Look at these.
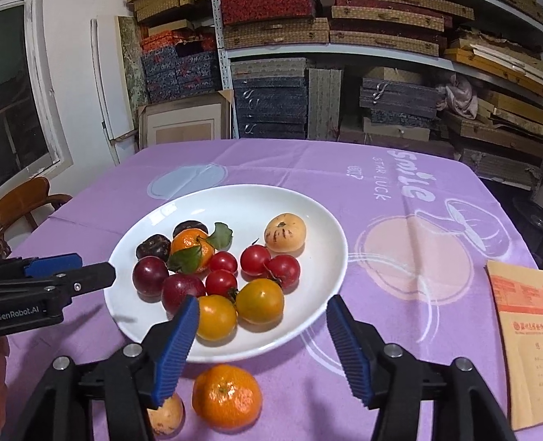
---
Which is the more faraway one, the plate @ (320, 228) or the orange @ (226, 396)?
The plate, I'd say.
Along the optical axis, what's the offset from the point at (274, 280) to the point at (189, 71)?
The point at (189, 71) is farther by 108.1 cm.
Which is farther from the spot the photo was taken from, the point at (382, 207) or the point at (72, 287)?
The point at (382, 207), by depth.
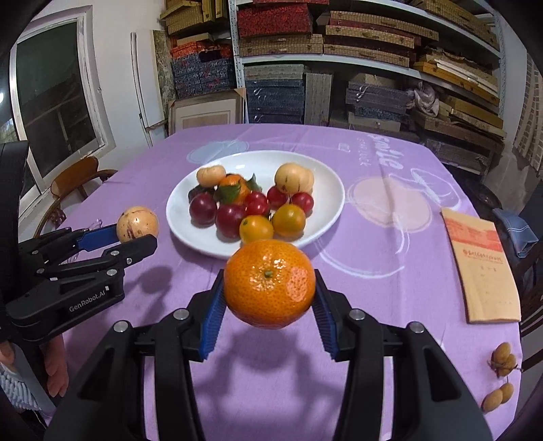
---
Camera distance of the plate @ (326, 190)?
30.3 cm.
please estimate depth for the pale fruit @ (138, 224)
That's 15.6 cm.
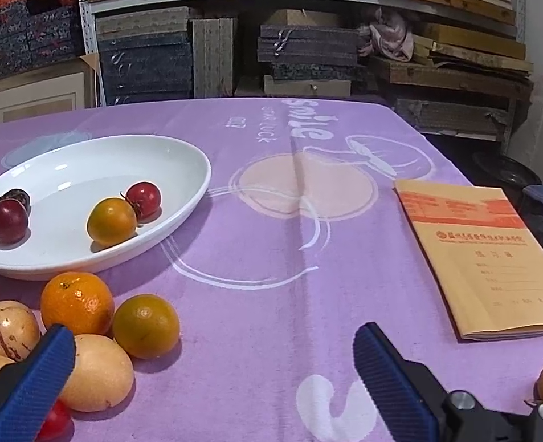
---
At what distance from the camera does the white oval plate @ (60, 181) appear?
35.8 cm from the camera.
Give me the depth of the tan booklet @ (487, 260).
Depth: 26.7 cm.
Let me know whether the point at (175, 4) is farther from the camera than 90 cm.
yes
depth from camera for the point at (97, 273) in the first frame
The point at (97, 273) in the first frame sits about 14.8 cm away.
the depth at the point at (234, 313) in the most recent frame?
Looks like 22.3 cm.
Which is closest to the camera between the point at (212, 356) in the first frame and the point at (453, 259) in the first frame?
Going with the point at (212, 356) in the first frame.
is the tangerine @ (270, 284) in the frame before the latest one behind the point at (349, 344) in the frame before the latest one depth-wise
yes
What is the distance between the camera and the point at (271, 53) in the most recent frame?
About 126.2 cm from the camera.
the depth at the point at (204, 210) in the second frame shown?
It's roughly 26.2 cm from the lens.
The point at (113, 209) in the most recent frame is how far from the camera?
Looks like 24.4 cm.
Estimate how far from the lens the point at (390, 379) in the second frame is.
12.4 cm, roughly.
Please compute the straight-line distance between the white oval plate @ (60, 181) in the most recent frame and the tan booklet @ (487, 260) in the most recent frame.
45.8 cm
